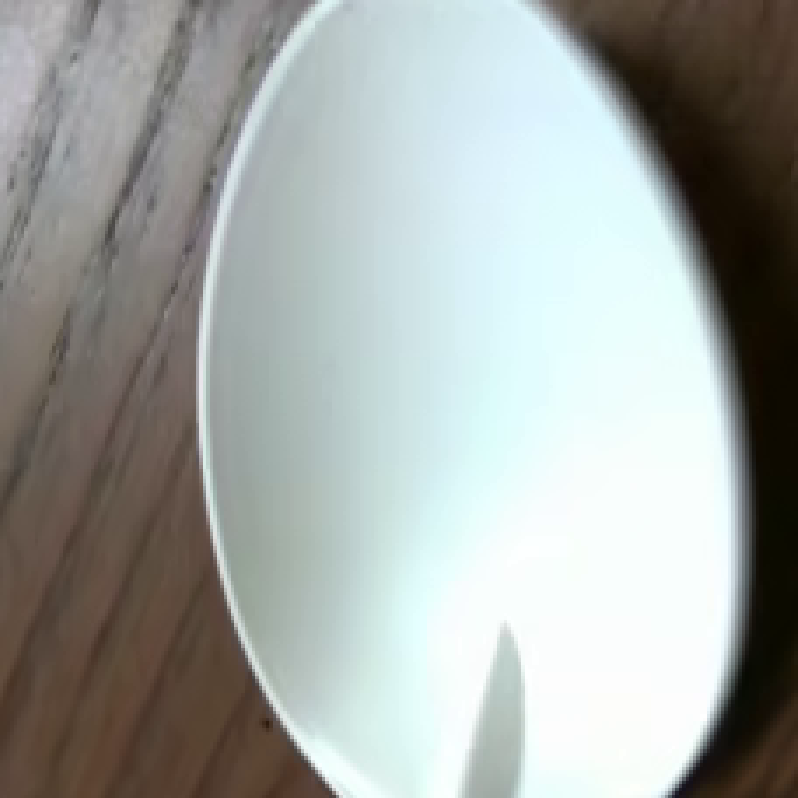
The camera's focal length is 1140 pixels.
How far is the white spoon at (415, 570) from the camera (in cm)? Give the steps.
Physical size ~ 3.9 cm
Edge pixels: (233, 610), (743, 501)
Size in pixels = sqrt((743 - 233)**2 + (610 - 501)**2) = 522 px
Distance = focal length * physical size / size in pixels = 1140 * 3.9 / 522 = 8.5 cm
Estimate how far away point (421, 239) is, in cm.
7.9
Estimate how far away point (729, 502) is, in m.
0.079
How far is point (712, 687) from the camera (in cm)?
8.3
